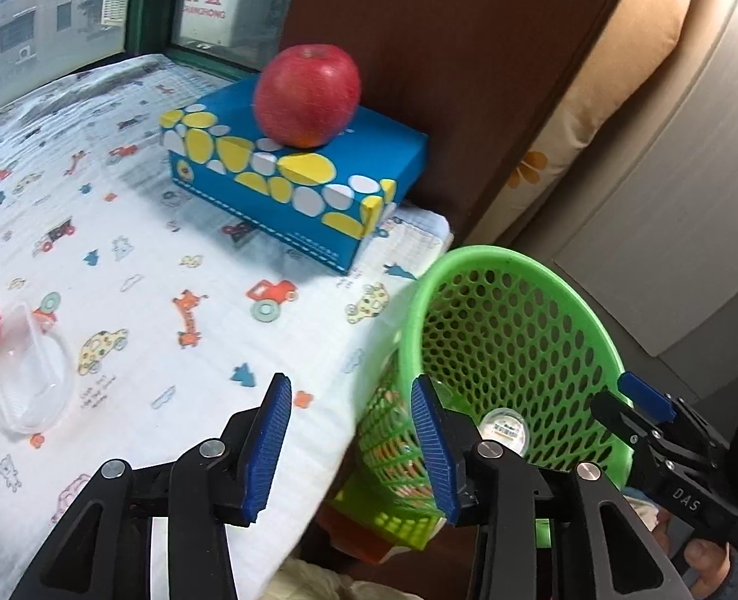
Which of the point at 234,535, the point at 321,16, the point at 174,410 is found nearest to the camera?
the point at 234,535

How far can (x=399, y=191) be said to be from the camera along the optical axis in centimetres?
28.4

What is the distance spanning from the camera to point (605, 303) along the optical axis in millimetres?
585

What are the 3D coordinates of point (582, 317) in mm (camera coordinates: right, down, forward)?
(237, 19, 327)

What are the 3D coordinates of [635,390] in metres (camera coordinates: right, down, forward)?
(0.210, 0.071, 0.202)

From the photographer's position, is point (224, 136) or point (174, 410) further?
point (224, 136)

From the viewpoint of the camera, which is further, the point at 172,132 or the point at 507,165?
the point at 507,165

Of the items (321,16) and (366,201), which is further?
(321,16)

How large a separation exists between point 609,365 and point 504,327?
0.137 m

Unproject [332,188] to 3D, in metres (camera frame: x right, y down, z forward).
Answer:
(-0.025, -0.079, 0.234)

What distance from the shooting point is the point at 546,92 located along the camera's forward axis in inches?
9.85

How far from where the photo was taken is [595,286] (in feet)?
1.900

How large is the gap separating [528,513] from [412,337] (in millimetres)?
169

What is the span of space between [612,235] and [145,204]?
0.704 meters

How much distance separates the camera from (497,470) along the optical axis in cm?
7.0

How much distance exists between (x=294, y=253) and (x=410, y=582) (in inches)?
32.90

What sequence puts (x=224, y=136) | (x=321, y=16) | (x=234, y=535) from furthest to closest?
(x=321, y=16), (x=224, y=136), (x=234, y=535)

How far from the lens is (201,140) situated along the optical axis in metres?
0.245

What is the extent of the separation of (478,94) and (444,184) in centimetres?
11.3

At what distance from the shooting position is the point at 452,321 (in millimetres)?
383

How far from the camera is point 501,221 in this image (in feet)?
2.282

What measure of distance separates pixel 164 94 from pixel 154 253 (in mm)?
363

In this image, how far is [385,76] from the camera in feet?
1.011
